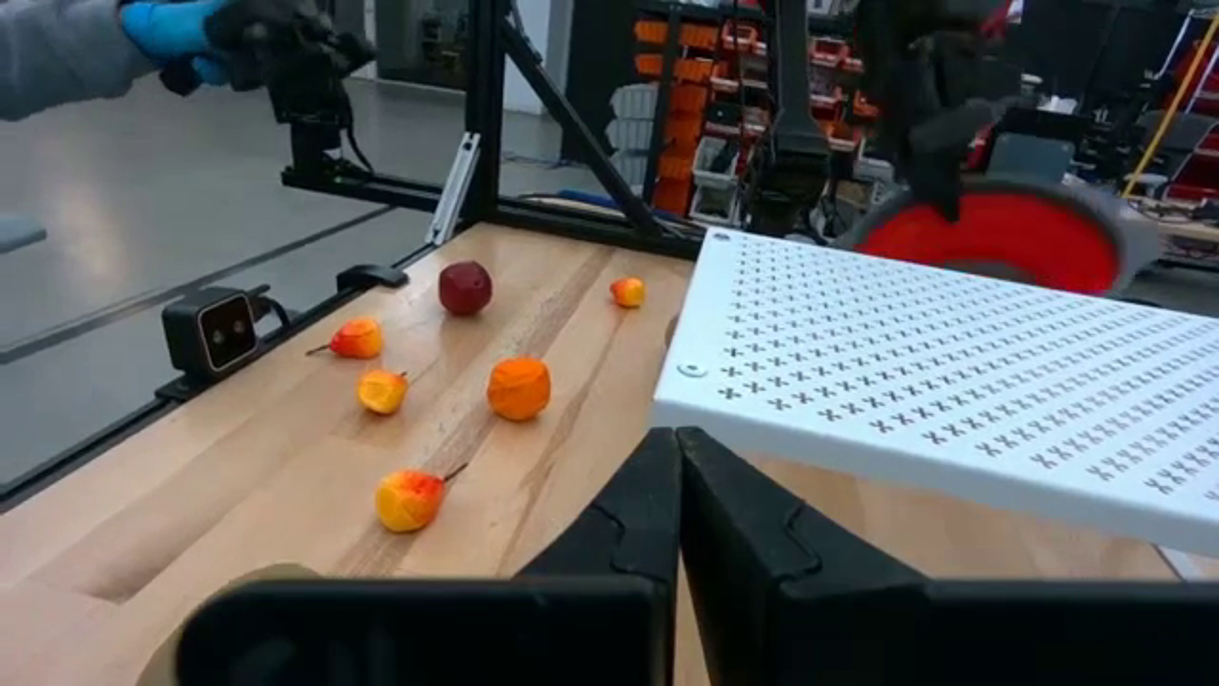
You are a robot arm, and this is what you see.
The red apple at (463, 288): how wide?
Approx. 4.5 centimetres
